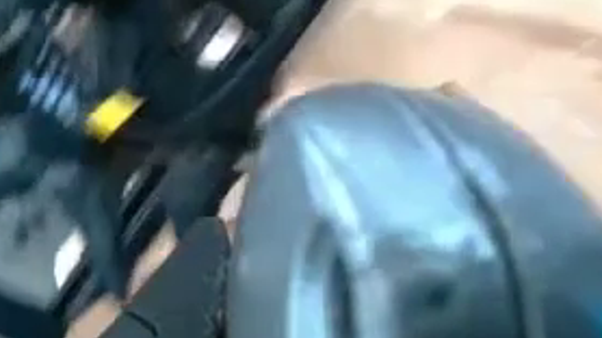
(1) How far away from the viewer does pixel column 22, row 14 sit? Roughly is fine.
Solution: About 0.33 m
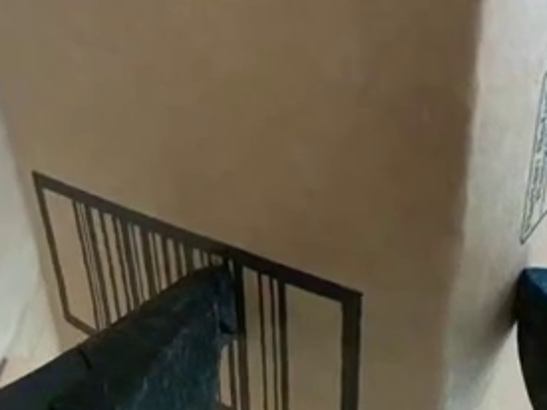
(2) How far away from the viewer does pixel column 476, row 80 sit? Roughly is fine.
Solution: About 0.07 m
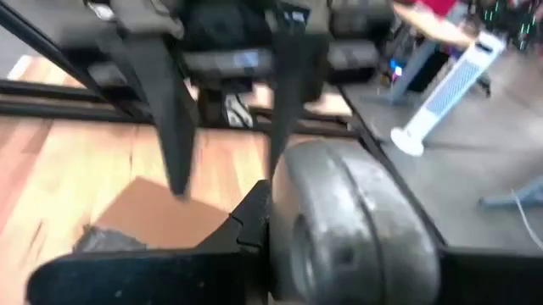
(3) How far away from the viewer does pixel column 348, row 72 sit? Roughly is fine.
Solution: About 0.18 m
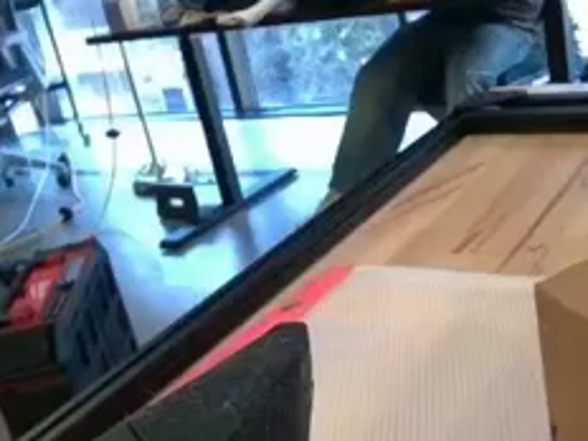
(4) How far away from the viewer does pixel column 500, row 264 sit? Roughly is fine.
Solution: About 0.53 m
